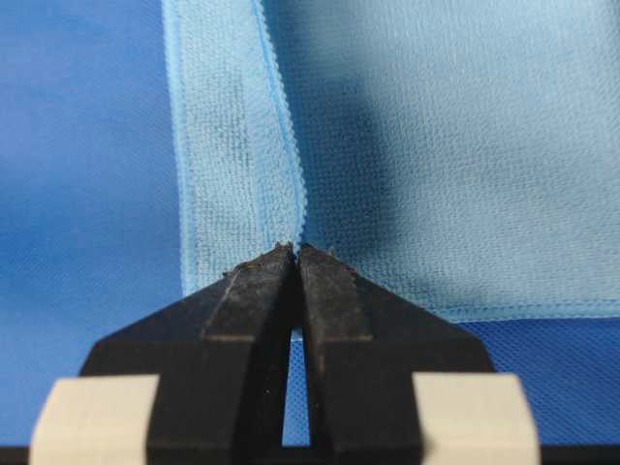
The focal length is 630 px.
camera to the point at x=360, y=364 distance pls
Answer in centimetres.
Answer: About 7.9 centimetres.
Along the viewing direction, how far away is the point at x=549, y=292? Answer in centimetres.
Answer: About 17.1 centimetres.
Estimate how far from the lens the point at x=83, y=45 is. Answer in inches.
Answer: About 8.3 inches.
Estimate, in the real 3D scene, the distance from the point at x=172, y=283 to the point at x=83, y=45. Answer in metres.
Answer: About 0.087 metres.
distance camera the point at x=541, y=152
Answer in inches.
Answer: About 7.3 inches.
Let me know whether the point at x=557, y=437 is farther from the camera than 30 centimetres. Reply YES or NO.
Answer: NO.
